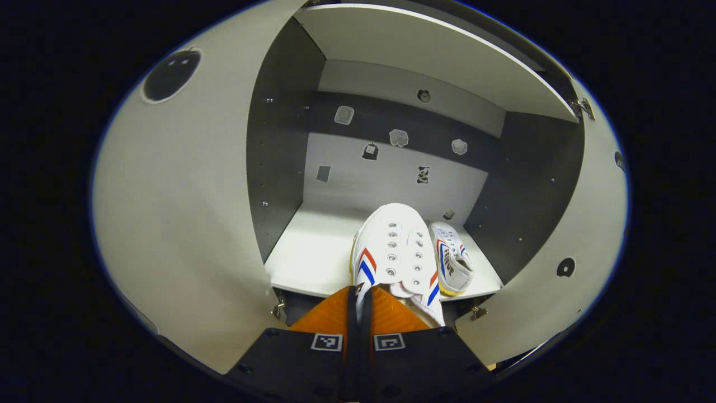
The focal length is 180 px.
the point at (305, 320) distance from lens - 7.9 centimetres
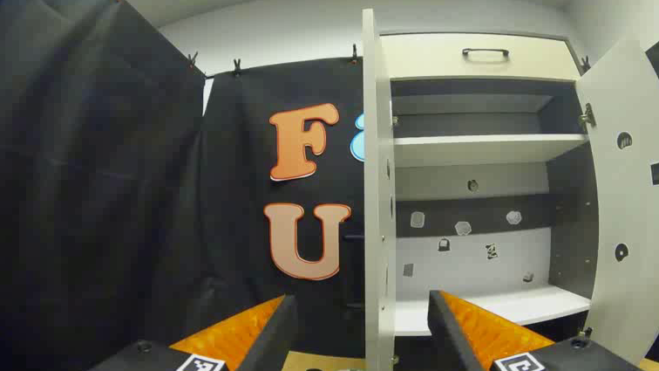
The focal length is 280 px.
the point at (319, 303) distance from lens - 95.6 centimetres
